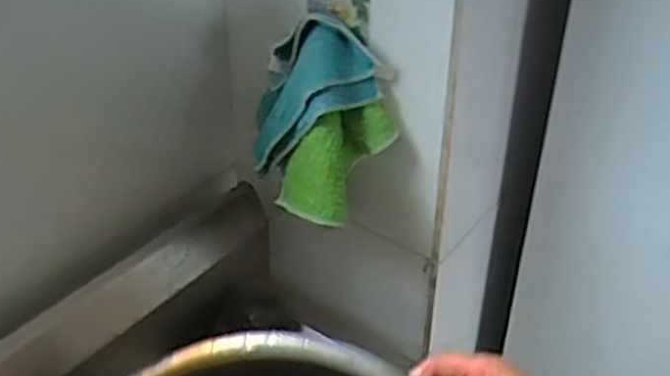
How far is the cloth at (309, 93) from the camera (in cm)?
65.3
